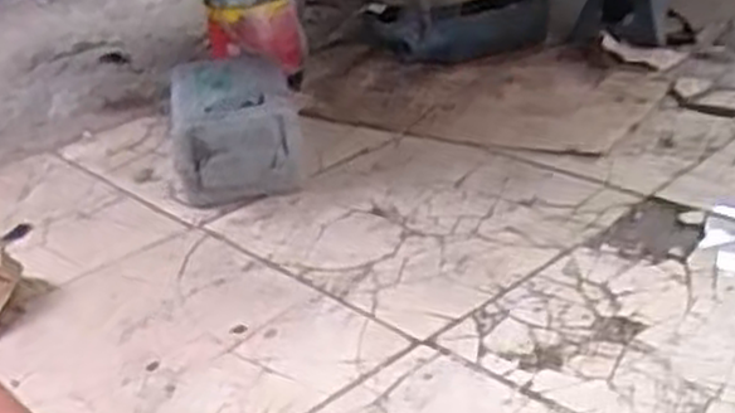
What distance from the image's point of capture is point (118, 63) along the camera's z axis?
167.3 cm

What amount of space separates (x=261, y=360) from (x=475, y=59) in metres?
0.776

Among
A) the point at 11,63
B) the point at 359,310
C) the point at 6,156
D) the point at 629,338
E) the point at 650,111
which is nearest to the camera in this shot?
the point at 629,338

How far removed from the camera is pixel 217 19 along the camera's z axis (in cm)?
144.5

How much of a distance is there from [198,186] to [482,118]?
0.415m

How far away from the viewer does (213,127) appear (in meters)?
1.219

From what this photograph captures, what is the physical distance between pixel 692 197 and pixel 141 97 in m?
0.890

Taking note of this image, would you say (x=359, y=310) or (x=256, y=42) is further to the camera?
(x=256, y=42)

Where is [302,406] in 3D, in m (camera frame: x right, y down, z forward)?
(-0.058, 0.179, 0.887)

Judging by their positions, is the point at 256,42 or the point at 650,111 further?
the point at 256,42

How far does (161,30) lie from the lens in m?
1.847

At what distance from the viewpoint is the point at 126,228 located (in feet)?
3.973

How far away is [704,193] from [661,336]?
0.843 feet

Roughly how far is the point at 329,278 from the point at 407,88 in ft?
1.543

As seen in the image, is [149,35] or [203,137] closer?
[203,137]

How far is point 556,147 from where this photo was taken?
4.113 ft

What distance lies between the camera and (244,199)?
1215mm

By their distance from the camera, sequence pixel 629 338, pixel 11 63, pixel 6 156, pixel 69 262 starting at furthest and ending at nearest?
pixel 11 63 > pixel 6 156 > pixel 69 262 > pixel 629 338

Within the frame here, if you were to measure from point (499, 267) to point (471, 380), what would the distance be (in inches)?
6.91

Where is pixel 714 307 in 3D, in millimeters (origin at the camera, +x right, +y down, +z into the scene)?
(330, 96, 922)

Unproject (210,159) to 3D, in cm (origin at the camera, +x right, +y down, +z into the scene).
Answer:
(-19.4, -5.9, 123.0)

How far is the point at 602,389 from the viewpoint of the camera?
2.821ft

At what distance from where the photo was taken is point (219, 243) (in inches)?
45.48
